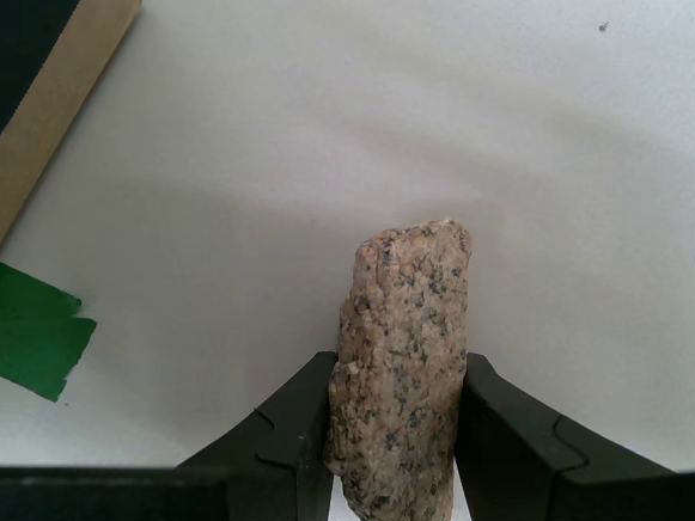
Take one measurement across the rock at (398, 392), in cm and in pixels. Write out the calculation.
Physical size ≈ 2.5 cm
Edges: (329, 386), (458, 398)
Size in the image = √((458 - 329)² + (398 - 386)²) = 130 px
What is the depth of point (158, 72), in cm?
13.1
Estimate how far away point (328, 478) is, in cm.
8.4
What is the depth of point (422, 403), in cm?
8.2
